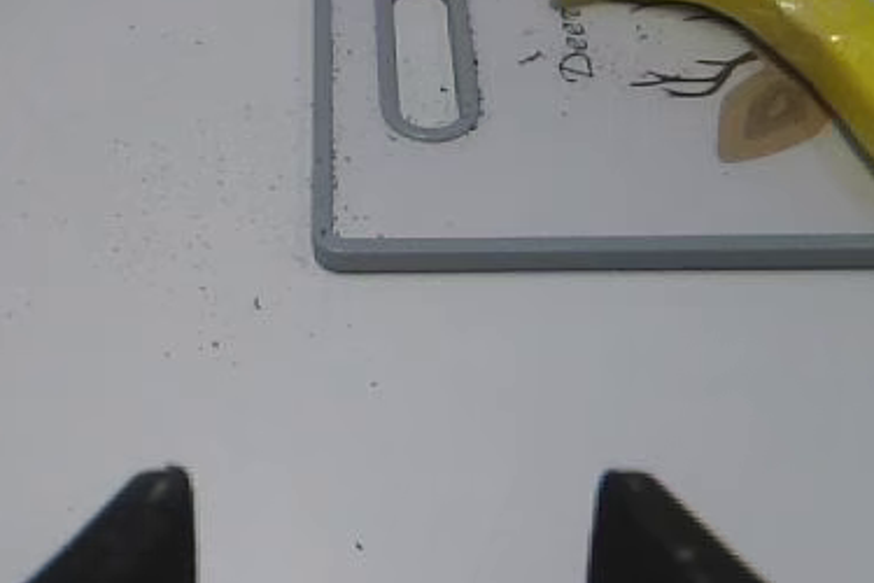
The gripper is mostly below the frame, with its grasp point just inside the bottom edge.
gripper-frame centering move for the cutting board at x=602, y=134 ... 0.09 m to the right, then 0.04 m down
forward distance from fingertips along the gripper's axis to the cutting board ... 0.34 m
